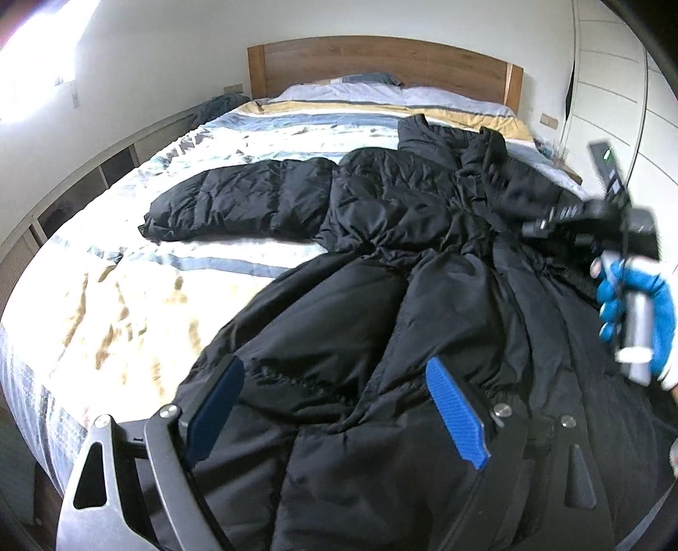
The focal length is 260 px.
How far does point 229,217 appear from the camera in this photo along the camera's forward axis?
12.64 inches

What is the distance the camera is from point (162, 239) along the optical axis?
1.137ft

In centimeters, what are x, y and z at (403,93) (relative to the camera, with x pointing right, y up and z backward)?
(37.3, 107.4, -112.2)

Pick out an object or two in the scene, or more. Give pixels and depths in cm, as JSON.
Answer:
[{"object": "bed", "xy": [127, 297], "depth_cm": 27.5}, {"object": "wooden headboard", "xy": [382, 64], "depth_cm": 117.3}, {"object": "large black puffer coat", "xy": [382, 237], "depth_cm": 25.0}]

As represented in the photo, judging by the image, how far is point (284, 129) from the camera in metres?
0.812

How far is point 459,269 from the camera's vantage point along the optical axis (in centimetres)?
20.7

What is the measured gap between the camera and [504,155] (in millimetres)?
464

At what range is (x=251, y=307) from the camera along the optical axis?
0.206m

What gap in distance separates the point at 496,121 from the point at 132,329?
1.626m

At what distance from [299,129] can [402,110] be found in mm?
658

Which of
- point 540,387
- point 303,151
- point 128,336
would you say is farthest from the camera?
point 303,151

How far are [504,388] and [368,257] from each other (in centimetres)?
15.9

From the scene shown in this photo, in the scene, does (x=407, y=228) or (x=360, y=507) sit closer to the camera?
(x=360, y=507)

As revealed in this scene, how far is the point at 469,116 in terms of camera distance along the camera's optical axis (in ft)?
3.374

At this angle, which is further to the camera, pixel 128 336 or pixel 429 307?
pixel 128 336

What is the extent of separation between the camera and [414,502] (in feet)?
0.298

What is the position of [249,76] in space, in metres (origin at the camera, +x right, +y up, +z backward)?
(-0.609, 1.488, -1.319)

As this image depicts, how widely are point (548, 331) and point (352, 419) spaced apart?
0.544 ft
